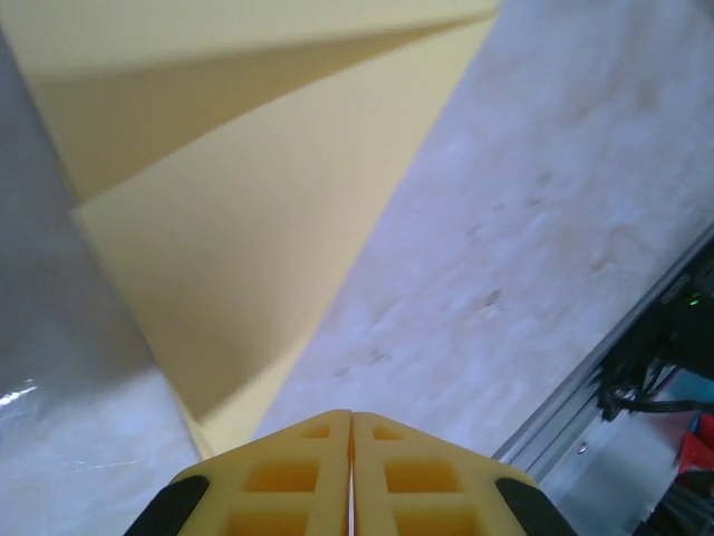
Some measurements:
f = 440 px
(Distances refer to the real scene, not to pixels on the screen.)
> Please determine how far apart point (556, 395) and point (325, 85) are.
25 cm
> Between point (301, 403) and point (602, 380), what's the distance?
27 cm
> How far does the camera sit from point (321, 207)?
12 cm
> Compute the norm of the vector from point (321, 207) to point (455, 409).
13 cm
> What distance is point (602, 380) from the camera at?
32 cm
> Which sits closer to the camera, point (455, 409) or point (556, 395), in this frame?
point (455, 409)
